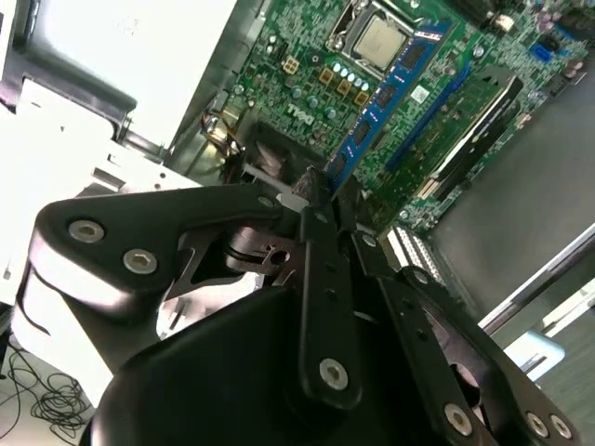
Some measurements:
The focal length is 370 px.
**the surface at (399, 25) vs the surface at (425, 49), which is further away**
The surface at (399, 25)

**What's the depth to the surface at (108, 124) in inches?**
7.2 inches

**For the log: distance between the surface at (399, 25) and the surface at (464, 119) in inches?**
3.6 inches

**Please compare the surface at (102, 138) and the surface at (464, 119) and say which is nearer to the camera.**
The surface at (102, 138)

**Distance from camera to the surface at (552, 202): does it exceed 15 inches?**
No

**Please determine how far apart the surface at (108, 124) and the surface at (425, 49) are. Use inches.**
5.9 inches

